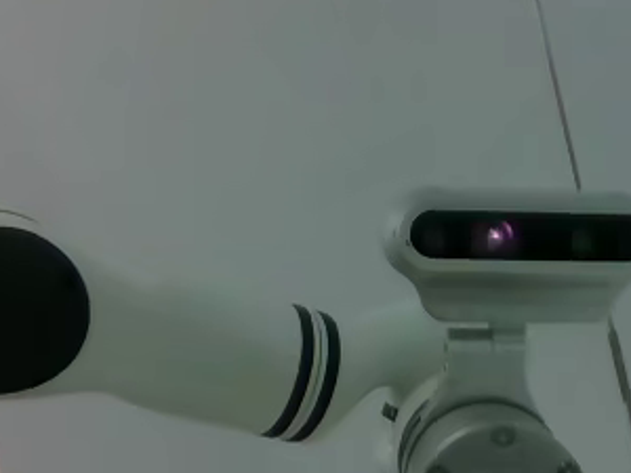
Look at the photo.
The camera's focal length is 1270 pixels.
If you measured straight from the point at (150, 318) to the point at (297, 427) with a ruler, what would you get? about 8.7 cm
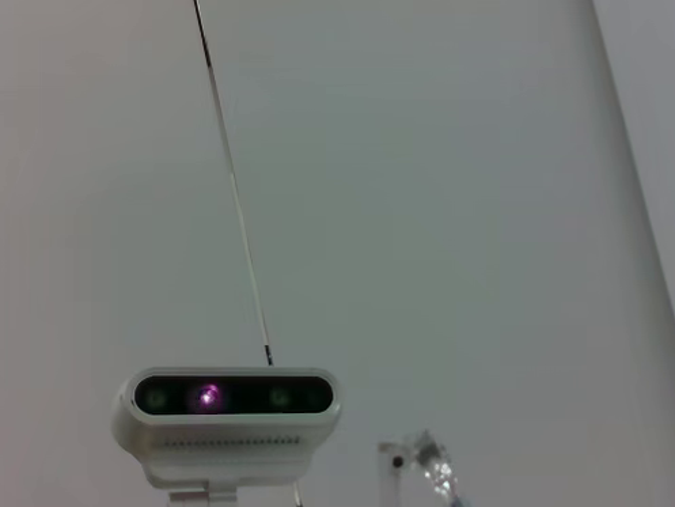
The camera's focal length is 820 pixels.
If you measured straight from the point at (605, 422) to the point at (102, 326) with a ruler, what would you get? about 43.6 cm
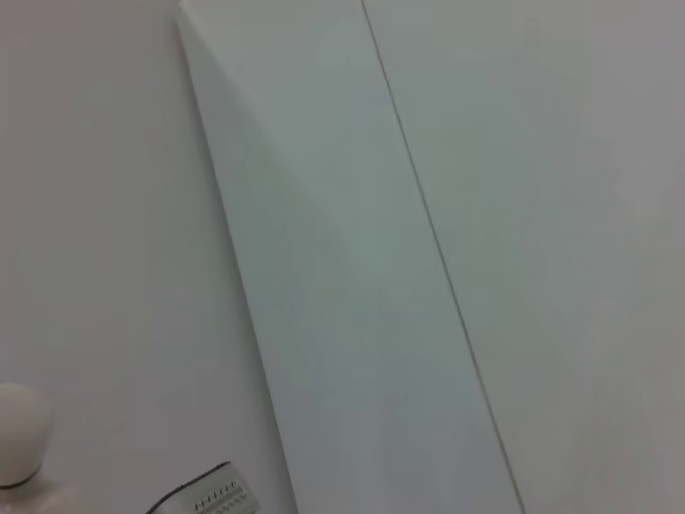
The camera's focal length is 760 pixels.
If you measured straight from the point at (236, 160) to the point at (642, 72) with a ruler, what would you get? about 59.0 cm
